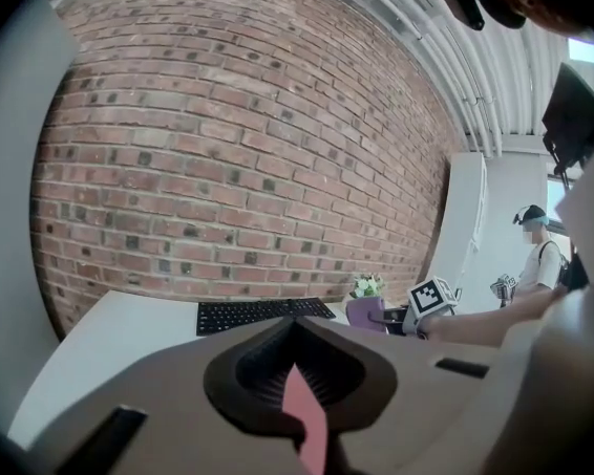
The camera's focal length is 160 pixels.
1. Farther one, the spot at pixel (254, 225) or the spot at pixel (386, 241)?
The spot at pixel (386, 241) is farther.
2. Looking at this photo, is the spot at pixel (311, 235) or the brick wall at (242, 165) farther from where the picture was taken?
The spot at pixel (311, 235) is the farther one.
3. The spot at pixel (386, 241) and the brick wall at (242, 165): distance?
~0.765 m
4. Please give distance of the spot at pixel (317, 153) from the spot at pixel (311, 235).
About 0.287 m, straight-line.
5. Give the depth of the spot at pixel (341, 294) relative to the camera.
About 0.718 m.
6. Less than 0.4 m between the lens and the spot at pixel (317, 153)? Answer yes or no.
no
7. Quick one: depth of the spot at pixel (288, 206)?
Roughly 0.504 m.
